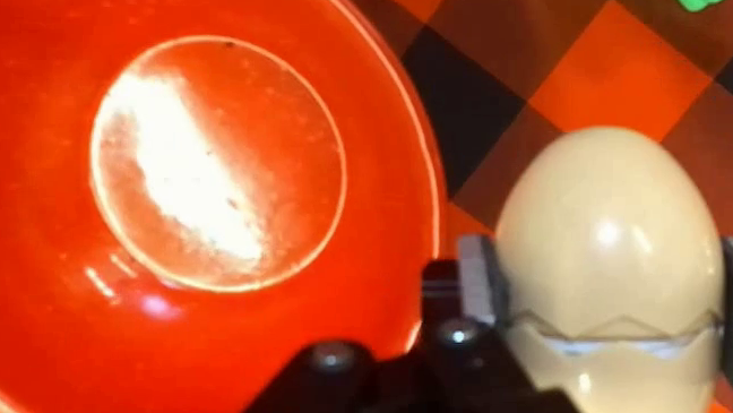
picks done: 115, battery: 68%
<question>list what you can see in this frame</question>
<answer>A shiny red-orange dish, a cream egg-shaped object with a zigzag seam, black gripper parts, a checkered cloth and a bit of something green.</answer>
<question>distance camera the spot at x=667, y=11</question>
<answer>Roughly 24.0 cm.</answer>
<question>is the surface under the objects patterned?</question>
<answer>Yes, it's checkered</answer>
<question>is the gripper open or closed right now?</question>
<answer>Partly open, around an object</answer>
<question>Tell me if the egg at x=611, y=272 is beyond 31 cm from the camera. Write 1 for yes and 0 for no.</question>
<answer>0</answer>
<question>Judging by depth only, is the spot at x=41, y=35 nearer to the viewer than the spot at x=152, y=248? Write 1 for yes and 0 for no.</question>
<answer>1</answer>
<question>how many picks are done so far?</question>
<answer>115 picks</answer>
